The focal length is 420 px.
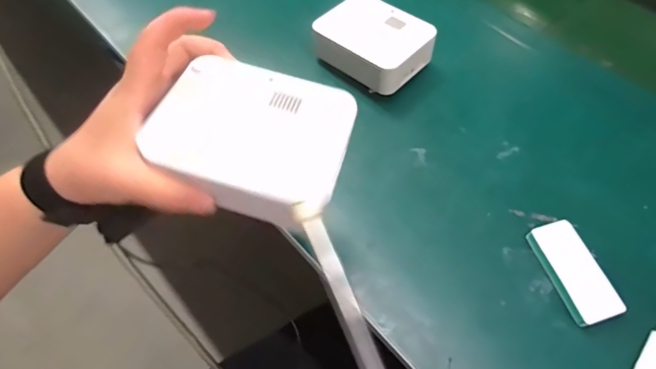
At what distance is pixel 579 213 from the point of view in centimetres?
42.7

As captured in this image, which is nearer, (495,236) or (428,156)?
(495,236)

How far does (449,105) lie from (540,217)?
0.164 metres

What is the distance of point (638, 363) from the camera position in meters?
0.354

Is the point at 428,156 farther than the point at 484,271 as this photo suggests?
Yes

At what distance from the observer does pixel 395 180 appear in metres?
0.449

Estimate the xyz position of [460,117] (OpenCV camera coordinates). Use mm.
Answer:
(157, -80, 491)

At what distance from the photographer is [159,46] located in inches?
10.95

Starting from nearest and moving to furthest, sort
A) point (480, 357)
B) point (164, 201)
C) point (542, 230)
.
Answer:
point (164, 201), point (480, 357), point (542, 230)

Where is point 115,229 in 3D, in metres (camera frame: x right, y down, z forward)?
(-0.182, 0.039, 0.369)

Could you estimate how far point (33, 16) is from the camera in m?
1.629

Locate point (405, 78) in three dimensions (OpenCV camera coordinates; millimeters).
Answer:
(93, -127, 494)

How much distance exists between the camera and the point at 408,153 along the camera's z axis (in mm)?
467

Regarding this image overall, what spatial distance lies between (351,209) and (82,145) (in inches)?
9.62

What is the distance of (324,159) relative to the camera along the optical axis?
0.280 meters

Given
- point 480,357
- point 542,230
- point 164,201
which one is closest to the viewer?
point 164,201

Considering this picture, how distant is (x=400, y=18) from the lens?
0.503 meters

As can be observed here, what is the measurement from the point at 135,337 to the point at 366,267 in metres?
0.761

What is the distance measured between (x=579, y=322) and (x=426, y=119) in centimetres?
25.4

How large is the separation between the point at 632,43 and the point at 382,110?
2.307 feet

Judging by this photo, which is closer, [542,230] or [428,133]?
[542,230]

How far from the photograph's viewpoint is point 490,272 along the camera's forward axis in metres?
0.398

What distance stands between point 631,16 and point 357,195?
80.9 centimetres
